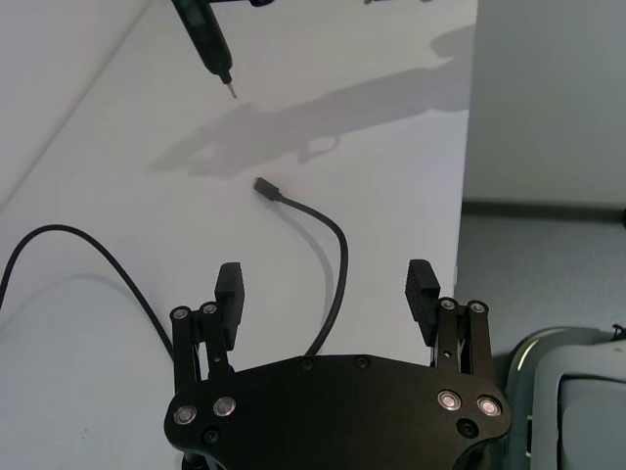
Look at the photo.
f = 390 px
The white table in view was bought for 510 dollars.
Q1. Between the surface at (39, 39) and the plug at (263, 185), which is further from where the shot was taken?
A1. The surface at (39, 39)

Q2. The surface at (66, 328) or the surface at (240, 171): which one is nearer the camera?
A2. The surface at (66, 328)

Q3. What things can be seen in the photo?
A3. Black gripper, black cable, dark pointed tool, white table, grey-green container

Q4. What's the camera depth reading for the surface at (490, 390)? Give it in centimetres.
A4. 10.6 centimetres

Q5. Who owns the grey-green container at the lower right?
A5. I can't tell from the photo who owns it.

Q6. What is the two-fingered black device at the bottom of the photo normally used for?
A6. Gripping and picking up objects

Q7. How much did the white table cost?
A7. 510 dollars

